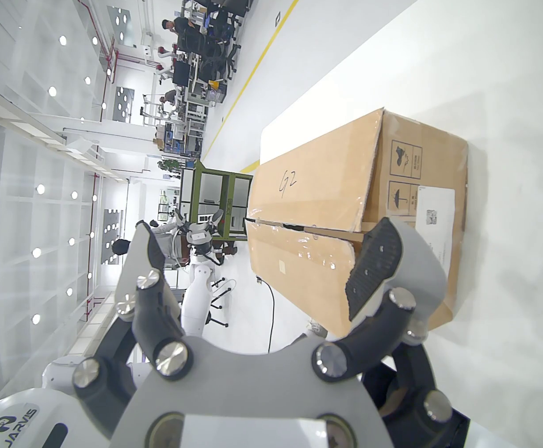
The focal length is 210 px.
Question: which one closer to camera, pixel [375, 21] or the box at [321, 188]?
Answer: the box at [321, 188]

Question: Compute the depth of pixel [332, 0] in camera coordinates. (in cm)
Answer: 152.1 centimeters

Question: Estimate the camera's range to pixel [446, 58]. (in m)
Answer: 0.271 meters

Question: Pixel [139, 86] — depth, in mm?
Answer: 5405 millimeters

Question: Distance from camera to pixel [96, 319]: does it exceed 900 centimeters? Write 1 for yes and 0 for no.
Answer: 0

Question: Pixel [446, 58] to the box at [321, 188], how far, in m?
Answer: 0.268 meters

